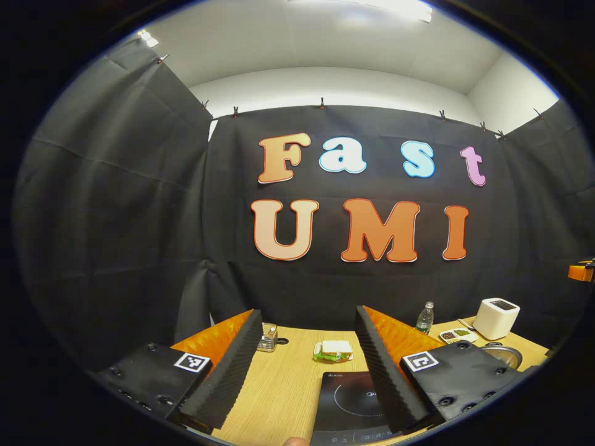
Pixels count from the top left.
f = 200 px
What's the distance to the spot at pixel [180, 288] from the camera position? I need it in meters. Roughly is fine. 0.79 m.
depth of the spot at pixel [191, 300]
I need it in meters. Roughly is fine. 0.83 m.
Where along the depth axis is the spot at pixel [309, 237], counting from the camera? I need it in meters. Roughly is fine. 0.92 m.
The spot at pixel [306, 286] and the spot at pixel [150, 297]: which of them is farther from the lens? The spot at pixel [306, 286].
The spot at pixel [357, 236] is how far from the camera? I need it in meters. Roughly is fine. 0.87 m.
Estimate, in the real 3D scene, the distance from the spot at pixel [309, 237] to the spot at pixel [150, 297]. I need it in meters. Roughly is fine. 0.78 m.
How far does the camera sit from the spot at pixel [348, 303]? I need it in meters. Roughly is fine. 0.83 m.
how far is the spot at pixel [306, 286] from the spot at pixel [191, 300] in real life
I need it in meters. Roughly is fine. 0.60 m.
